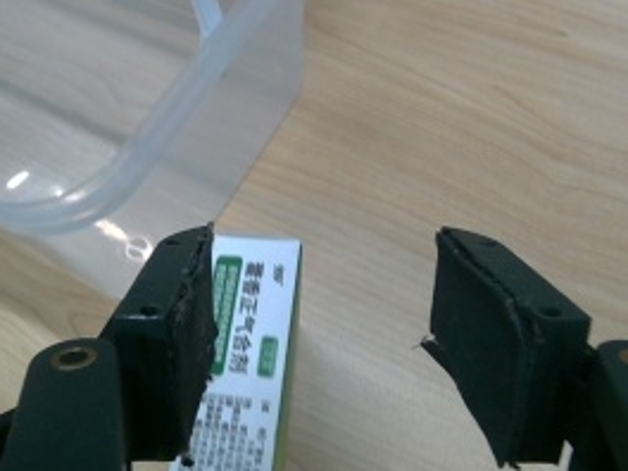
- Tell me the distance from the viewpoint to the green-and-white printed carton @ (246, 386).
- 13.8 cm
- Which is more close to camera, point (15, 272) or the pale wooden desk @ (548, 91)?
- point (15, 272)
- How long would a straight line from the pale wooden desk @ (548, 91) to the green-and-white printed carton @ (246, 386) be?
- 25.6 cm
